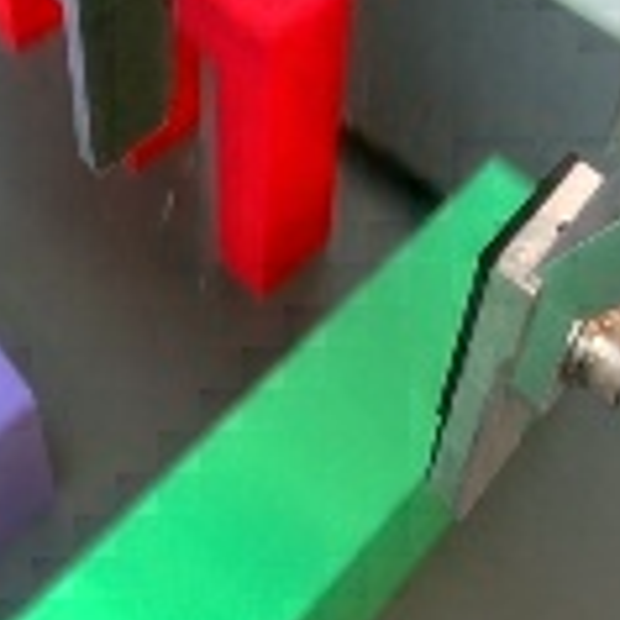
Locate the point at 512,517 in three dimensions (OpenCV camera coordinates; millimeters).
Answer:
(52, 40, 216)

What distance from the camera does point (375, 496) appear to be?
6.75 inches

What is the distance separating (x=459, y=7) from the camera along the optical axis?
27.6 centimetres

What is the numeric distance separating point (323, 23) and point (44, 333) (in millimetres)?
103

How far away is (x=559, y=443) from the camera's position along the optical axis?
0.23m

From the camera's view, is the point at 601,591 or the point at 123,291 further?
the point at 123,291

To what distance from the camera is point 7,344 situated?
0.772ft

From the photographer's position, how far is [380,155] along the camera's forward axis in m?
0.29

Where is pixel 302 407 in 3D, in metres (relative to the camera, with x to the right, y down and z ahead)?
(-0.002, 0.016, 0.183)

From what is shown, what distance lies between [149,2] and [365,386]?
0.08 m

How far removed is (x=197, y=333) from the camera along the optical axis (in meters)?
0.24

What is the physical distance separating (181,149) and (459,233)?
0.366ft

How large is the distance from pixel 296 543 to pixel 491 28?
157 mm

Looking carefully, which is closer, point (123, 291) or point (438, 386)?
point (438, 386)

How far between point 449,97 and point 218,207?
79mm

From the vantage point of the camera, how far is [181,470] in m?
0.17

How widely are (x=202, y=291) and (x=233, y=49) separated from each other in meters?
0.06

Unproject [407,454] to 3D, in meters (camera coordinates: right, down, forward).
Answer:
(0.021, 0.023, 0.178)

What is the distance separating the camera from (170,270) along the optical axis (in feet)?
0.84

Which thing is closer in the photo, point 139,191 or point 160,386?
point 160,386

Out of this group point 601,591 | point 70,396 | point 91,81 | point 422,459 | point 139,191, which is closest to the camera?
point 91,81

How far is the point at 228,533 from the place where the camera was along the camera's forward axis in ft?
0.54

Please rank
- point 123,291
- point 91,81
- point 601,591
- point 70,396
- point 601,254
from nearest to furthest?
1. point 601,254
2. point 91,81
3. point 601,591
4. point 70,396
5. point 123,291
